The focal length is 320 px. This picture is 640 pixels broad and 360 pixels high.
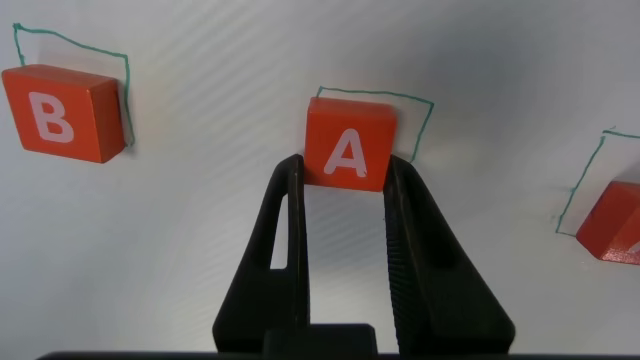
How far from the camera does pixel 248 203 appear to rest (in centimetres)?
14.1

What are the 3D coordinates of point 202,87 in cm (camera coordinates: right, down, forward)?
(-4.1, -3.3, 11.8)

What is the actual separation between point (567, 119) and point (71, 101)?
0.571ft

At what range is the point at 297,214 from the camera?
0.322 ft

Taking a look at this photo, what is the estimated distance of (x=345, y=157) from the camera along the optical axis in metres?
0.12

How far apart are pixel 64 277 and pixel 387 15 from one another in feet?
0.65

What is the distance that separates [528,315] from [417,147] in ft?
0.38

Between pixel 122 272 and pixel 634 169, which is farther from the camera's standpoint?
pixel 122 272

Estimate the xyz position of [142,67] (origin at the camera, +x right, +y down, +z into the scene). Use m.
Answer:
(-0.062, -0.040, 0.116)

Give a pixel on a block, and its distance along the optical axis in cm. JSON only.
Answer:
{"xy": [348, 139], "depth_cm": 11.2}

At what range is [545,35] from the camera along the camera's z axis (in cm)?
10.3

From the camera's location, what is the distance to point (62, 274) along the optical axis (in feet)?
0.55

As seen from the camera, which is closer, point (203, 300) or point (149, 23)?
point (149, 23)

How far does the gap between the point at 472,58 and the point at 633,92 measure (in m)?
0.06

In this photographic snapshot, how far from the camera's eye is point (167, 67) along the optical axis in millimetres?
115

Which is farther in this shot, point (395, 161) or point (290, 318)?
point (395, 161)

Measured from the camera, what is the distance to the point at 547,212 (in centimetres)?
13.5

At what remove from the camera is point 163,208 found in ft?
0.48
